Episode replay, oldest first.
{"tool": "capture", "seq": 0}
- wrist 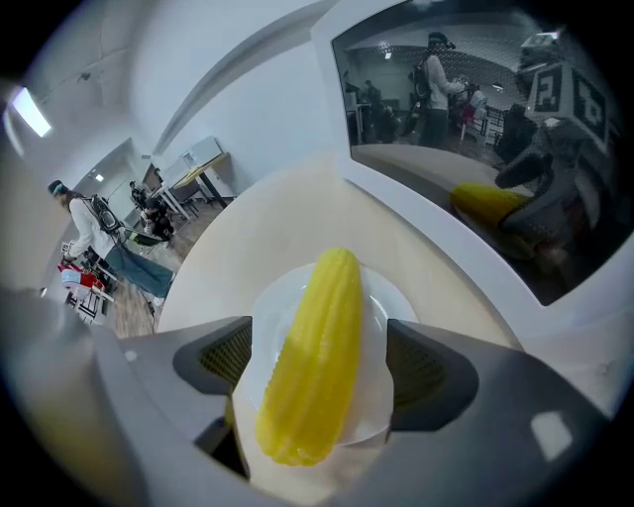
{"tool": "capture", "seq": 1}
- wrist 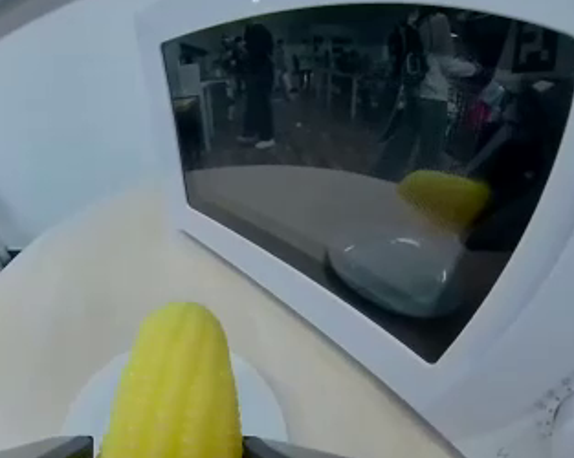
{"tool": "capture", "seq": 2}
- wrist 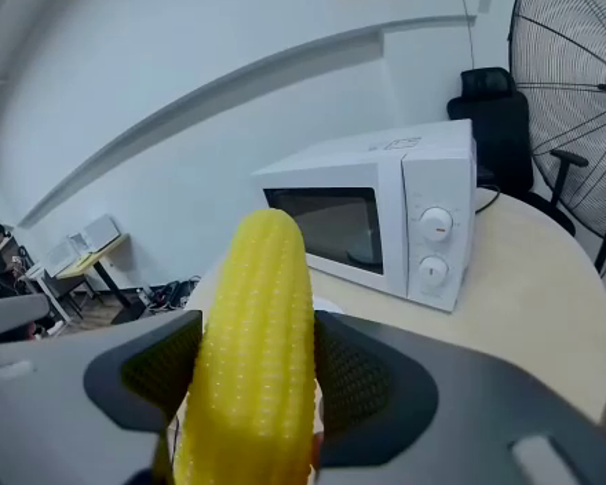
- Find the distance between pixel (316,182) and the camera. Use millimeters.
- 352 millimeters
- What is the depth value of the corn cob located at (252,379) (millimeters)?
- 64 millimeters
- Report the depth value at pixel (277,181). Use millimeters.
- 415 millimeters
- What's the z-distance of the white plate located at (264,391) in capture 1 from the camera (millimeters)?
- 176 millimeters
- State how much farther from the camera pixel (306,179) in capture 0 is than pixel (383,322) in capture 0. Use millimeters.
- 210 millimeters
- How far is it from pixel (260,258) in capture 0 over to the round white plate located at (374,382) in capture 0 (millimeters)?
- 184 millimeters
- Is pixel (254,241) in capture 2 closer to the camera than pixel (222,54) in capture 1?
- yes
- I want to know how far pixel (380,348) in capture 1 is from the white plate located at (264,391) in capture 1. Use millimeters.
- 85 millimeters
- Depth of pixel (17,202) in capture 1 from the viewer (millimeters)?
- 1160 millimeters
